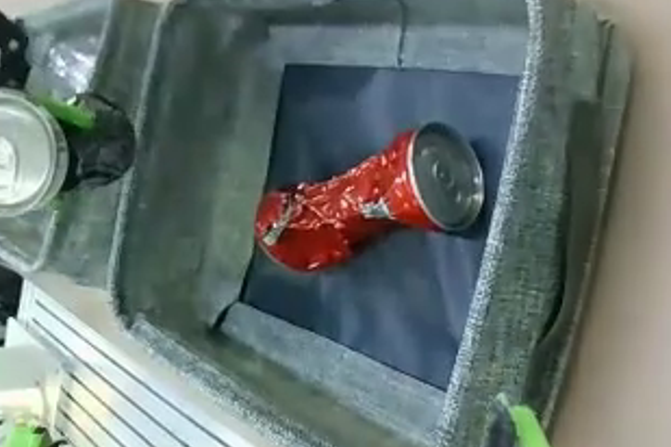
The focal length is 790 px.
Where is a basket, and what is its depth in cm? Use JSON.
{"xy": [509, 296], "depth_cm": 29.2}
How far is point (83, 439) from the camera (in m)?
1.010
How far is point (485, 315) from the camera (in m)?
0.285
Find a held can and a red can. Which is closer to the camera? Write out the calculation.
Held can: pixel (3, 152), depth ≈ 33.7 cm
Red can: pixel (370, 200), depth ≈ 37.7 cm
Depths: 33.7 < 37.7
Closer: held can
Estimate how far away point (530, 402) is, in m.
0.319
